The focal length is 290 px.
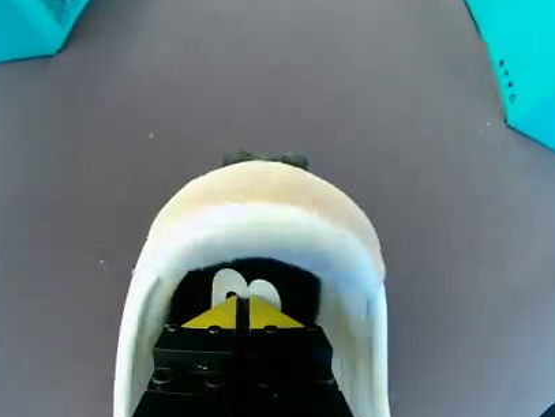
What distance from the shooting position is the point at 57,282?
14.3cm

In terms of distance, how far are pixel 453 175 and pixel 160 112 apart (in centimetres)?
21.1

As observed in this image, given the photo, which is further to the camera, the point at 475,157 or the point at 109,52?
the point at 475,157

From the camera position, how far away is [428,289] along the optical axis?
0.557ft

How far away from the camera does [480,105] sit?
20.0cm

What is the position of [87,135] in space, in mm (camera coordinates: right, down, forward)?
(-127, -49, 159)

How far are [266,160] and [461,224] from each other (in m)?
0.148

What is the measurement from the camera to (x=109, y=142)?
160mm

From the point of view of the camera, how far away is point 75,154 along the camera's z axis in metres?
0.156

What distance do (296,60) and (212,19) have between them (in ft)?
0.245

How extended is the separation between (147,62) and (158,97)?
0.113 ft

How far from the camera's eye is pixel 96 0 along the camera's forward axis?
0.175 meters

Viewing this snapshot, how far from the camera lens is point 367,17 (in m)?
0.199

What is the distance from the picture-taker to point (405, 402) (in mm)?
157

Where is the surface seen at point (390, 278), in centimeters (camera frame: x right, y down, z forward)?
(7.2, 4.4, 16.8)

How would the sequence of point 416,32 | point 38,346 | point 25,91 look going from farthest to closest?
point 416,32 → point 25,91 → point 38,346

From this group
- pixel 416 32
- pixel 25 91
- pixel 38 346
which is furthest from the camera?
pixel 416 32

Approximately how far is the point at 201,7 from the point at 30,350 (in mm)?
299

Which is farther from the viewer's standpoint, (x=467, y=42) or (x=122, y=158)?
(x=467, y=42)

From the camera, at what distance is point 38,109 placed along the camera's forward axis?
0.156 metres

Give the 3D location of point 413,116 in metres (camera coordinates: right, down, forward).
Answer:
(0.102, -0.065, 0.187)

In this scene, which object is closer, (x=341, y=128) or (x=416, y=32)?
(x=341, y=128)

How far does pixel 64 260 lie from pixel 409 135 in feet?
0.815
